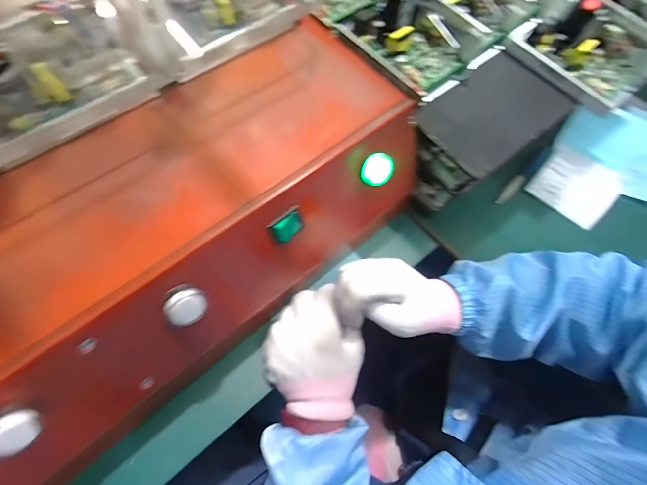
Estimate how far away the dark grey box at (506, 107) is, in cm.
34.5
